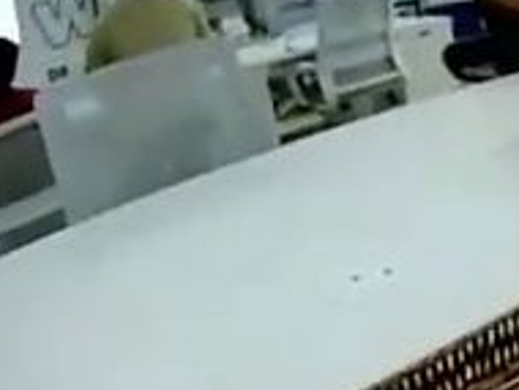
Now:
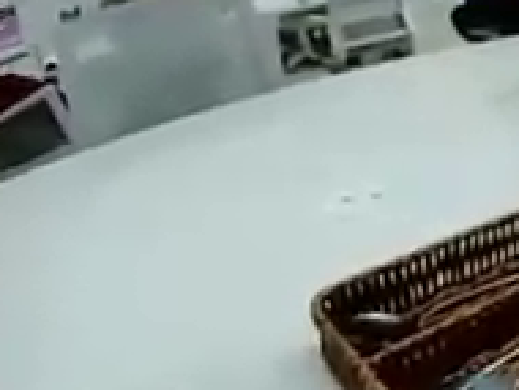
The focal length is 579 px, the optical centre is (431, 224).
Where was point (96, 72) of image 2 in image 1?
[84, 139]
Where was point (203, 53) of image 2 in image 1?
[191, 115]
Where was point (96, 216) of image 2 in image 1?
[89, 305]
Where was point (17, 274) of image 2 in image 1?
[9, 373]
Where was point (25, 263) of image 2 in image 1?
[17, 360]
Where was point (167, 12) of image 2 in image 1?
[151, 74]
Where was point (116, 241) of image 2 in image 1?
[111, 334]
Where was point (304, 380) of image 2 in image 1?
out of view
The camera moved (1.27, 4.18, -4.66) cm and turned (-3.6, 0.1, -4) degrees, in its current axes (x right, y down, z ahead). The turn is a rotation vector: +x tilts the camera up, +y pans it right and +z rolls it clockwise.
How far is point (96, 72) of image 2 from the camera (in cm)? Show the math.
In image 1: (84, 139)
Lens distortion: too large to triangulate
Depth by eye ≈ 99.6 cm
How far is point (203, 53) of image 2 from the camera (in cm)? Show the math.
In image 1: (191, 115)
Lens distortion: too large to triangulate
Depth by eye ≈ 111.5 cm
